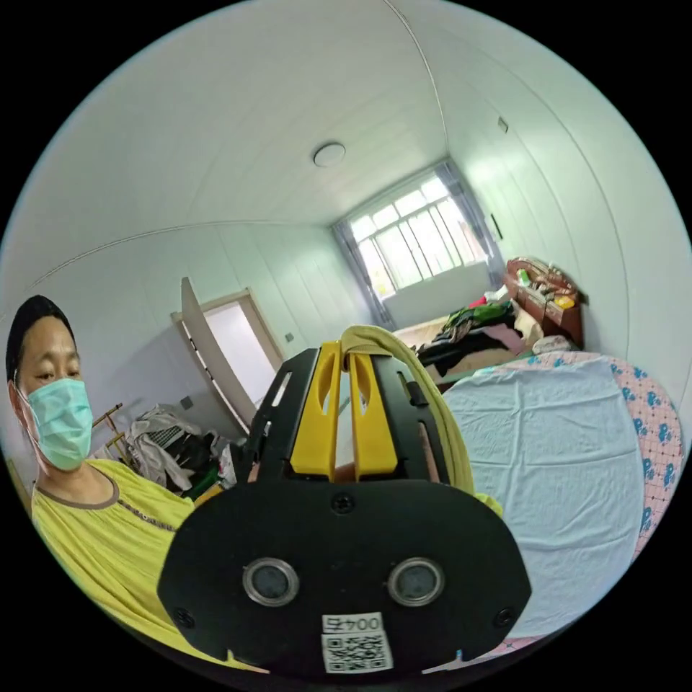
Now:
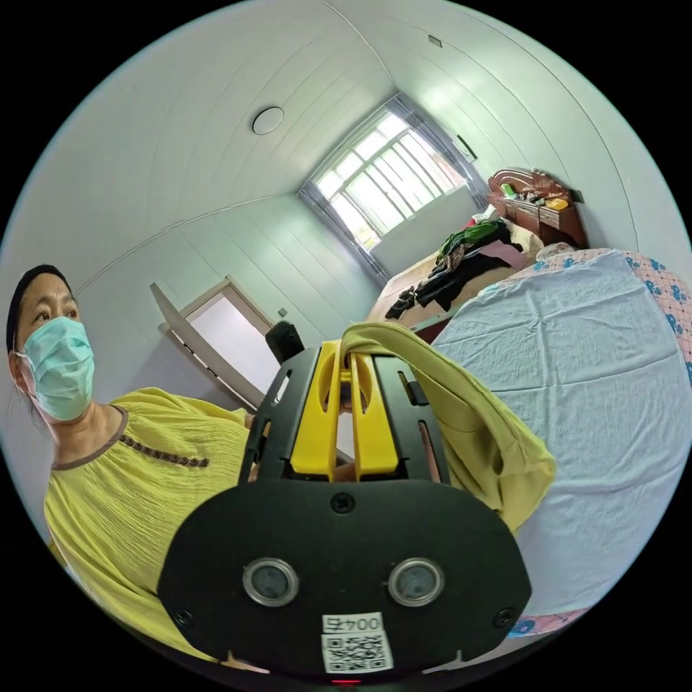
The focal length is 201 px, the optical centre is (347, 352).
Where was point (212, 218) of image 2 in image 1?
[249, 228]
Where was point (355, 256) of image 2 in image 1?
[368, 301]
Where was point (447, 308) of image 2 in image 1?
[443, 374]
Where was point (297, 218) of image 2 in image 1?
[325, 251]
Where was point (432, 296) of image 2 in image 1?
[432, 360]
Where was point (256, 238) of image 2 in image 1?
[283, 260]
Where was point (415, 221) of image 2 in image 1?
[431, 284]
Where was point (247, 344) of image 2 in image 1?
[249, 358]
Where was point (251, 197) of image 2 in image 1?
[289, 219]
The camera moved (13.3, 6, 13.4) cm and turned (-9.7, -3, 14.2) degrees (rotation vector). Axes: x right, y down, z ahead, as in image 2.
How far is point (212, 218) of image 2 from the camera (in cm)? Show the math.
In image 1: (249, 228)
Lens distortion: too large to triangulate
Depth by eye ≈ 223.8 cm
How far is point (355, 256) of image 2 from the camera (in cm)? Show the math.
In image 1: (368, 301)
Lens distortion: small
Corrected for the turn = (368, 301) rotated by (9.7, 3, -14.2) degrees = (362, 257)
Shift in x = 362 - 355 = 7 px, too small to triangulate
Depth by eye ≈ 384.1 cm
